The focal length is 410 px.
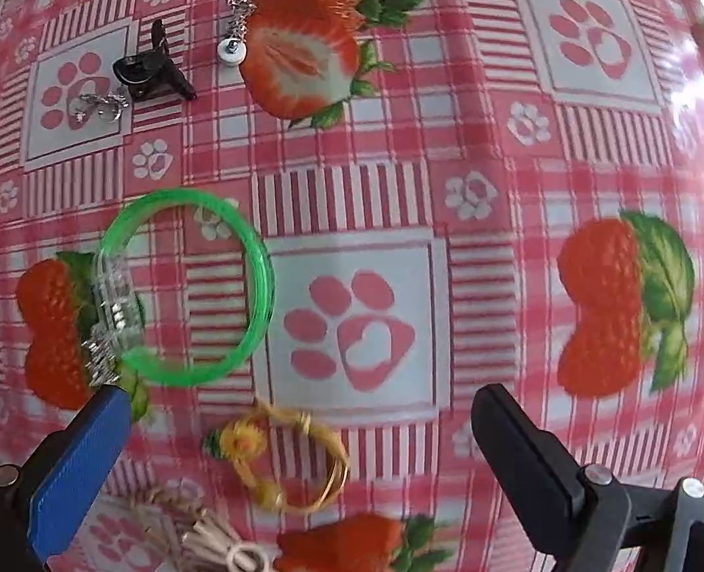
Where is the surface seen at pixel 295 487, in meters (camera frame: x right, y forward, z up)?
(-0.022, 0.156, -0.086)

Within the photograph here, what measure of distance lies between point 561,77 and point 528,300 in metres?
0.097

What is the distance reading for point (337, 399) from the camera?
0.152 m

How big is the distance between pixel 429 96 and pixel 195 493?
0.199 metres

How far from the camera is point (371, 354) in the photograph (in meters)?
0.151

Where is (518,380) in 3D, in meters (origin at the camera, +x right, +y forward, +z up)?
(0.067, 0.149, -0.037)

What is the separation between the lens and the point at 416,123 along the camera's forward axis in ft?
0.479

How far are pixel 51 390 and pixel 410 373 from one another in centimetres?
17.4

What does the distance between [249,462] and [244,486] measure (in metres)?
0.014

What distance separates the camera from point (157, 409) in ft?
0.515

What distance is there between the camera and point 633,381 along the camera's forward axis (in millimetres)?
148

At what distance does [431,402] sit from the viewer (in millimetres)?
151

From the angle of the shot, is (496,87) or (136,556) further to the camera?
(136,556)

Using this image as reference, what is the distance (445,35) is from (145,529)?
0.273 m

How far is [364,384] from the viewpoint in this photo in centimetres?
15.2

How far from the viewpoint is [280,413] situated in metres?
0.148

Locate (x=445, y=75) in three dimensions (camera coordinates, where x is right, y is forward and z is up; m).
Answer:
(0.039, 0.143, 0.083)

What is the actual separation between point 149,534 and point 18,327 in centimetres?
13.1

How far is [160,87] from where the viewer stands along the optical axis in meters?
0.147
